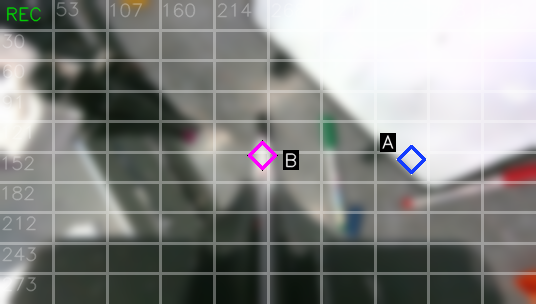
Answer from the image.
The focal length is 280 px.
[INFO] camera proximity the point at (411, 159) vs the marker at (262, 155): marker at (262, 155)
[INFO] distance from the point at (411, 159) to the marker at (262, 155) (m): 0.19
